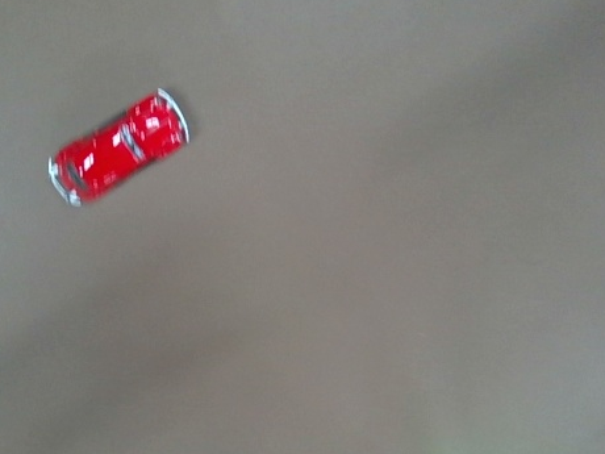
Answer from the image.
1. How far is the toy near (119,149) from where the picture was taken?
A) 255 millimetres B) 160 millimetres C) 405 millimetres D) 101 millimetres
C)
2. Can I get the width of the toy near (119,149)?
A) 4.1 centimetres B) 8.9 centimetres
A)
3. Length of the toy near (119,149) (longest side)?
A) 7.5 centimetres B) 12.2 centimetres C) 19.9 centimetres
B)
